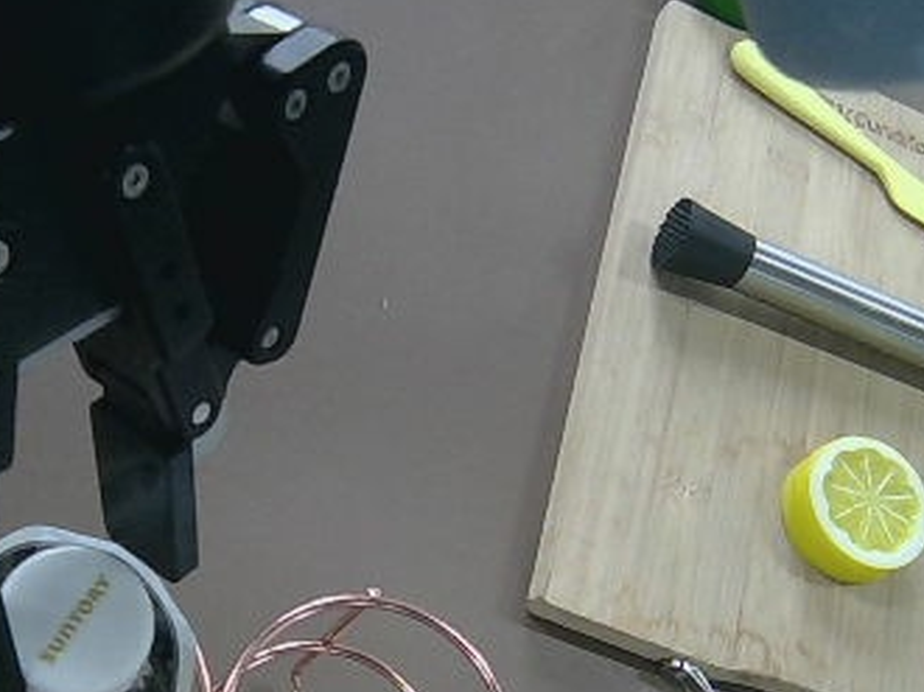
Question: Estimate how far from the lens the lemon at <855, 494> is.
Answer: 21.3 in

Question: 2 in: is the lemon at <855, 494> wider than that? (yes/no)
Answer: yes

